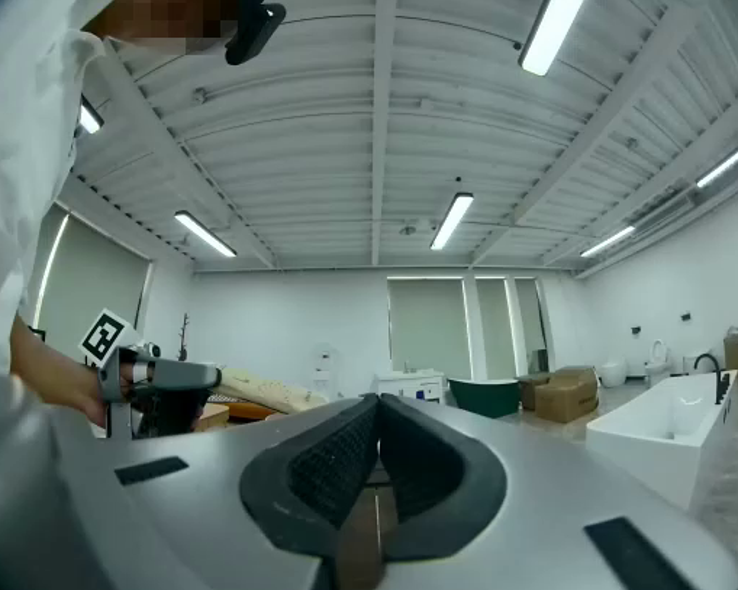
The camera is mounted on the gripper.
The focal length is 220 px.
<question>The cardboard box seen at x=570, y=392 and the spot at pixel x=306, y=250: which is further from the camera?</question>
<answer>The spot at pixel x=306, y=250.</answer>
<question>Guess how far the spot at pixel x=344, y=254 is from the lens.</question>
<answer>Approximately 393.4 centimetres.</answer>
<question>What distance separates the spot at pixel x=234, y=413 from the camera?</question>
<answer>Approximately 272.7 centimetres.</answer>
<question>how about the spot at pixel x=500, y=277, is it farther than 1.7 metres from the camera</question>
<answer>Yes.</answer>
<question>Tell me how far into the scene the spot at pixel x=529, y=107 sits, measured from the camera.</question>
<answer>Approximately 118.0 centimetres.</answer>
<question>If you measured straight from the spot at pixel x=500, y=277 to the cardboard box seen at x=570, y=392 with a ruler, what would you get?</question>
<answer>Approximately 266.4 centimetres.</answer>
